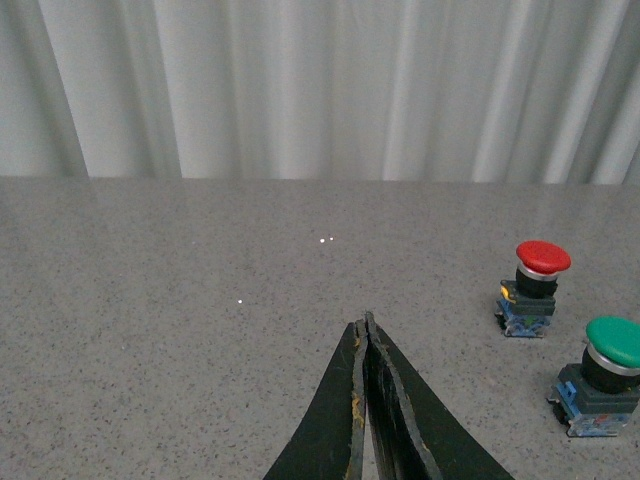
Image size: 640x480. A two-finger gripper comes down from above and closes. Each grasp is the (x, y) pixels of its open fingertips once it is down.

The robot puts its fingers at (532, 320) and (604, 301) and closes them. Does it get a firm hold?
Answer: No

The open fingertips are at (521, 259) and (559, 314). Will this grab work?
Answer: Yes

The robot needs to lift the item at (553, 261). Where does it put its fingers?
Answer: [[495, 273], [575, 297]]

